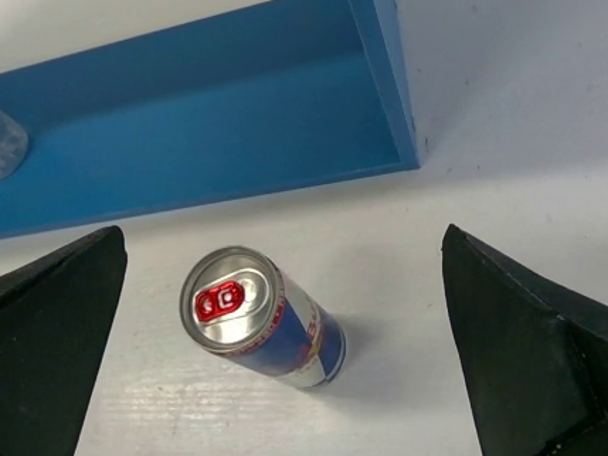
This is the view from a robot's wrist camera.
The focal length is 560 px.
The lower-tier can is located 118 mm from the end effector's fingertips.
